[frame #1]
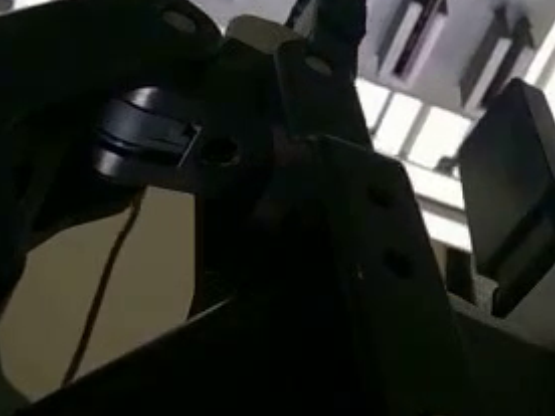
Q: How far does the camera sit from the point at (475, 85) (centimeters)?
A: 29.3 centimeters
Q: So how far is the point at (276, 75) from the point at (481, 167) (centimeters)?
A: 5.3 centimeters
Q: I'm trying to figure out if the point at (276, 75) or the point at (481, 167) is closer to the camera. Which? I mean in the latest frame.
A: the point at (276, 75)
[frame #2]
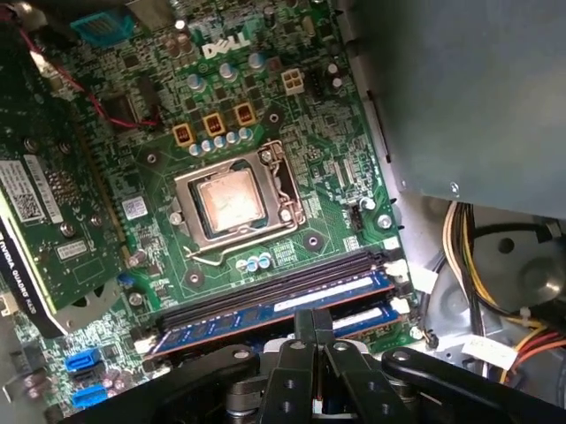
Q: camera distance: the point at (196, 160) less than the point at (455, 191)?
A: nope
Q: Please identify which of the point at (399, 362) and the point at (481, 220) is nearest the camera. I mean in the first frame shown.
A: the point at (399, 362)
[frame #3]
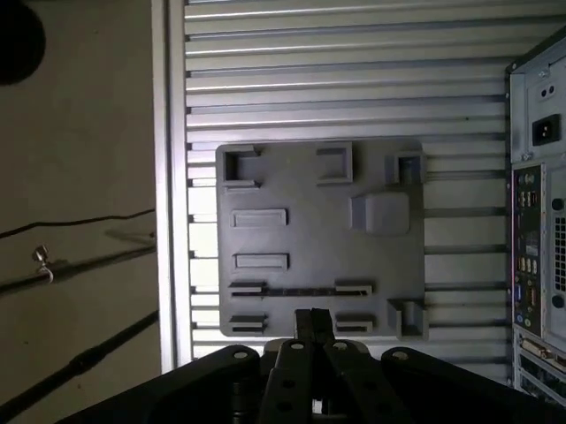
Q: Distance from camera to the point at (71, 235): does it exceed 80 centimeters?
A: yep
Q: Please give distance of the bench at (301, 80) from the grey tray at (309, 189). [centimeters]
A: 11.8 centimeters
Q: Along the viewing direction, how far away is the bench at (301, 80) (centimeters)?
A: 37.3 centimeters
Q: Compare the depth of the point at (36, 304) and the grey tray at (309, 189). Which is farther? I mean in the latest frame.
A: the point at (36, 304)
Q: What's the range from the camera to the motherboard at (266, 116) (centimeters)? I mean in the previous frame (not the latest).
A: 19.9 centimeters
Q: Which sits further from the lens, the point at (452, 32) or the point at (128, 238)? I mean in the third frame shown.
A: the point at (128, 238)
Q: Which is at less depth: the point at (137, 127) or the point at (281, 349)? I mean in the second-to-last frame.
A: the point at (281, 349)
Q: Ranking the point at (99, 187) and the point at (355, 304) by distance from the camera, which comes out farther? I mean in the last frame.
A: the point at (99, 187)
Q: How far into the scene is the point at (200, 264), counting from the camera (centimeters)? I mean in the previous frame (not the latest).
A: 21.0 centimeters
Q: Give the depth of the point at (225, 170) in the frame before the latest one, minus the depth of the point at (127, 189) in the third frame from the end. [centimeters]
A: 9.6 centimeters
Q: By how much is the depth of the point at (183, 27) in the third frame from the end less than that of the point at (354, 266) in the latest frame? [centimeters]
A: 26.2 centimeters
